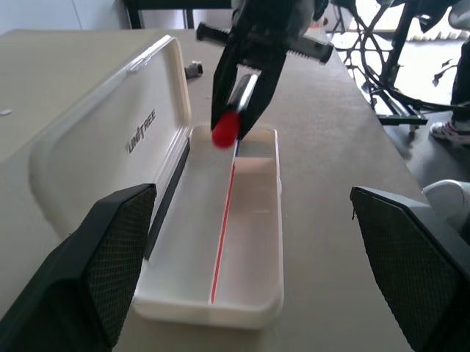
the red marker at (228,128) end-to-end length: 2.9 cm
